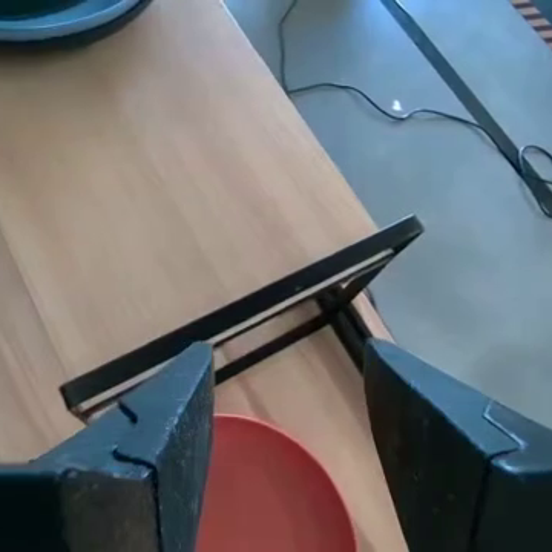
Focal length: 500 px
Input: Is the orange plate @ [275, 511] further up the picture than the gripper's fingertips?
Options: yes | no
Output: no
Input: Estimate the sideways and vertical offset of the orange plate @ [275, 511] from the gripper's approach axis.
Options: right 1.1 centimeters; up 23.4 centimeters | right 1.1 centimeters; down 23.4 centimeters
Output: right 1.1 centimeters; down 23.4 centimeters
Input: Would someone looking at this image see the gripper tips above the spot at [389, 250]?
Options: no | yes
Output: no
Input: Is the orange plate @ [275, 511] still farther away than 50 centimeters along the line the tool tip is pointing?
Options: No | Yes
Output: No
